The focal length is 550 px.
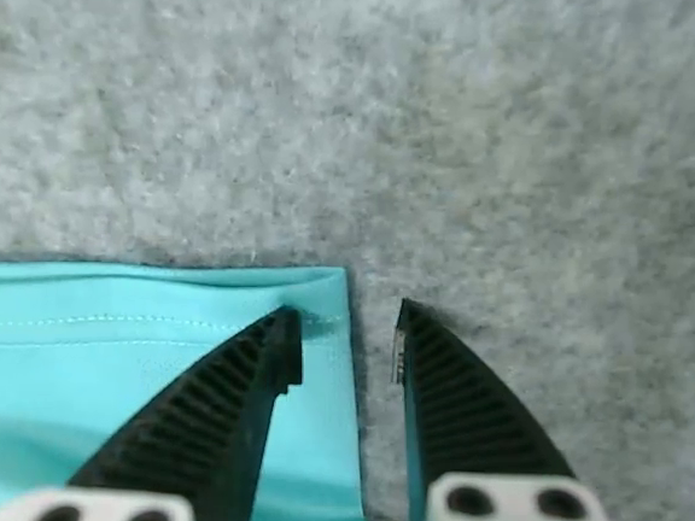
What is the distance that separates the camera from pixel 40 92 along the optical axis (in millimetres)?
111

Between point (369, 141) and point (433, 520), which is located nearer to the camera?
point (433, 520)

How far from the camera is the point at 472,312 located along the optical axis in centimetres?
12.9

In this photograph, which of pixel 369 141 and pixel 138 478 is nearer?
pixel 138 478

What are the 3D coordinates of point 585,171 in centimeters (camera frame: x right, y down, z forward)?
(4.8, -1.8, 11.1)

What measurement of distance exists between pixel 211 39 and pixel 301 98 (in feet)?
0.066

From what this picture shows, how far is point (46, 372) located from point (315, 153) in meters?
0.095

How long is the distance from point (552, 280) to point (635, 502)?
0.077 m

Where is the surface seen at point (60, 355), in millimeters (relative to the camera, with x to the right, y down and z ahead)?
(-75, 25, 143)

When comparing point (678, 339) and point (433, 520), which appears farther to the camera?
point (678, 339)

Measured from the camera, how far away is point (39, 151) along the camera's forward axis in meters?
0.117

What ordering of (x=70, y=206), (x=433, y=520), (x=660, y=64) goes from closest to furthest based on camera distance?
(x=433, y=520) < (x=660, y=64) < (x=70, y=206)

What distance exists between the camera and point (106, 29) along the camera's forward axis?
0.344 ft

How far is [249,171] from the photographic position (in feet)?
0.381

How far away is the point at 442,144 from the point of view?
110 mm

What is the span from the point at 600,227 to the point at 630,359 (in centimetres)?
3.7

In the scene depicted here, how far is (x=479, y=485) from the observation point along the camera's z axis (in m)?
0.080

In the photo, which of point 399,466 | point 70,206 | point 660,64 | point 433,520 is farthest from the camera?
point 399,466

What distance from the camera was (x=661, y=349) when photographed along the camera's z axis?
0.130 meters

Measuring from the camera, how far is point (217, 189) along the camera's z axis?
0.119m

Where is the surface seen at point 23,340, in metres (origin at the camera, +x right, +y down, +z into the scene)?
(-0.085, 0.021, 0.143)

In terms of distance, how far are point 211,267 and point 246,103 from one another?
0.040 metres
